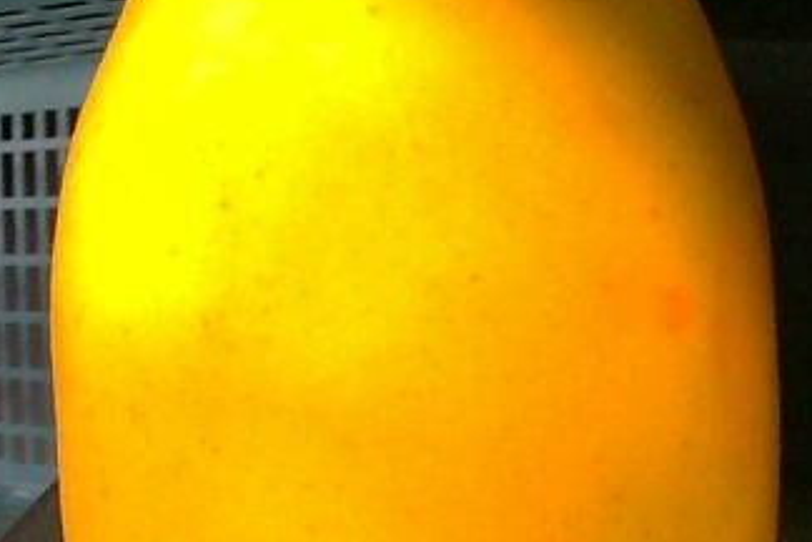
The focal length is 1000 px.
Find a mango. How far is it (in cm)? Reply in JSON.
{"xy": [414, 297], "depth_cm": 6.0}
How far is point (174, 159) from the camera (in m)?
0.064
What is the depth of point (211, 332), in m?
0.062
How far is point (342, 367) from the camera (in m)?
0.061
